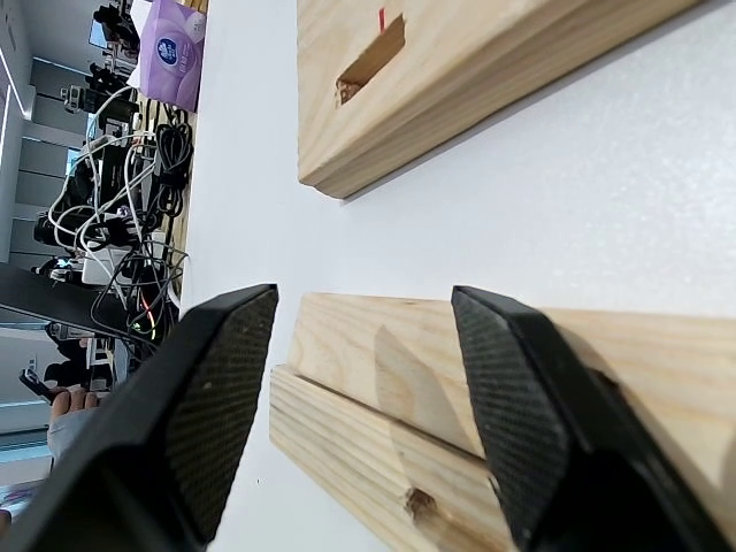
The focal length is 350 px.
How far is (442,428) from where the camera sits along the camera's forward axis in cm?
10.2

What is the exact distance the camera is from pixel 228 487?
7.3 centimetres

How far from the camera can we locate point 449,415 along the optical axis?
102 mm

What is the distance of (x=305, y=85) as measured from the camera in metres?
0.166

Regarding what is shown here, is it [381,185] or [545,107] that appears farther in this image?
[381,185]

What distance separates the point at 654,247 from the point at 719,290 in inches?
0.59

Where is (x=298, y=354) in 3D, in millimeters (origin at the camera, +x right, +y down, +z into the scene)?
(-34, 34, 173)

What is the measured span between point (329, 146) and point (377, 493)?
0.132 metres

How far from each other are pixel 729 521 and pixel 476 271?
0.264ft

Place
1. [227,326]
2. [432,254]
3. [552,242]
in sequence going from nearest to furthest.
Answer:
[227,326] < [552,242] < [432,254]

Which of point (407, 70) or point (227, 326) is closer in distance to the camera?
point (227, 326)

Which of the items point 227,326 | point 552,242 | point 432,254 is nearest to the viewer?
point 227,326

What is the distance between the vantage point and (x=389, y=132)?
0.124 meters

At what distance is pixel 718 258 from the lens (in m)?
0.074

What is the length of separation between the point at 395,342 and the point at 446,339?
0.073 ft

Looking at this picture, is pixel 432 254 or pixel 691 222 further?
pixel 432 254

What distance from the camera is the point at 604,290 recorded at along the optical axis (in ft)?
0.294

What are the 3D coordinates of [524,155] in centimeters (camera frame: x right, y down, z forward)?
(4.9, -4.1, 10.9)

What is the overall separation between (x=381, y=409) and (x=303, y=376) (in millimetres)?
55

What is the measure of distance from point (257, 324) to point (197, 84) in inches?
20.68

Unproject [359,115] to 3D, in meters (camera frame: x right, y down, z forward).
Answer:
(-0.003, -0.064, 0.131)

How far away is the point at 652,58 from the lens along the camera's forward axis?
8.5 centimetres

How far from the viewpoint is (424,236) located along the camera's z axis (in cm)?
13.9
